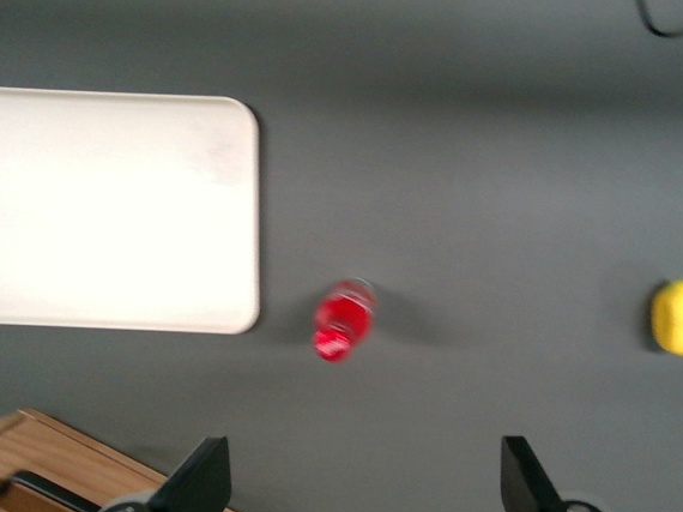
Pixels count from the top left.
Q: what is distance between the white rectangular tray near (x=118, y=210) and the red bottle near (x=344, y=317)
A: About 12.7 in, straight-line.
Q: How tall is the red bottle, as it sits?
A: It's 7.3 in tall.
